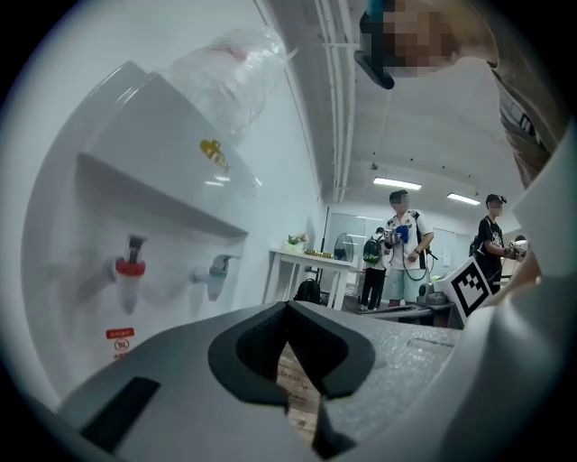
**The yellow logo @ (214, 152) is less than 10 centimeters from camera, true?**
no

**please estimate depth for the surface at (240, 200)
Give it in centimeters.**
20.9 centimeters

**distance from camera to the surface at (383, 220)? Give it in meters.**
3.674 meters

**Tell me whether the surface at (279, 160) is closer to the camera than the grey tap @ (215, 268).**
no

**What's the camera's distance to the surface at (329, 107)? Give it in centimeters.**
183.9 centimeters

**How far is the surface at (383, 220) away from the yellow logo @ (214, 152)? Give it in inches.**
183.2 inches

